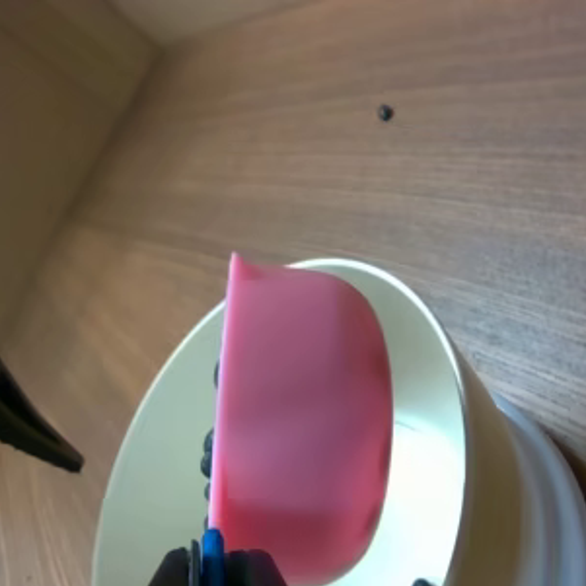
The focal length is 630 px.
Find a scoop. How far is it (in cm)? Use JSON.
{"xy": [302, 402], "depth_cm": 12.4}
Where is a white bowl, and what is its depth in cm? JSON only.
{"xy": [485, 528], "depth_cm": 15.1}
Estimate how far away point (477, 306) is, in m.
0.288
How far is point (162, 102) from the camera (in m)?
0.780
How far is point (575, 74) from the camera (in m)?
0.298
